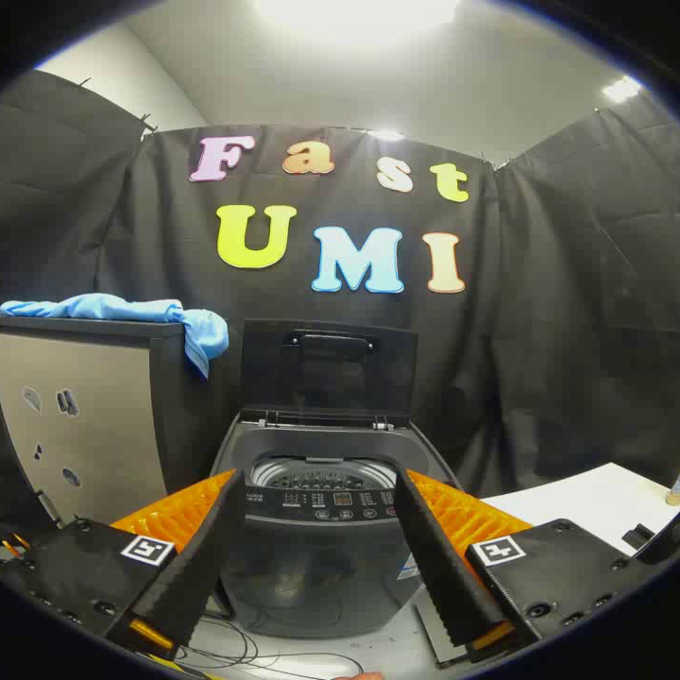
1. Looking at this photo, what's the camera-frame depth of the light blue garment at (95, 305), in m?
0.336
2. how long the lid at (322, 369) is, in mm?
352
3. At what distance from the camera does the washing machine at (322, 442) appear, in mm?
592
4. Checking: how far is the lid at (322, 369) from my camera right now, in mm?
611
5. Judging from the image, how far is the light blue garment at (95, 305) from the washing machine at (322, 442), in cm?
49.0
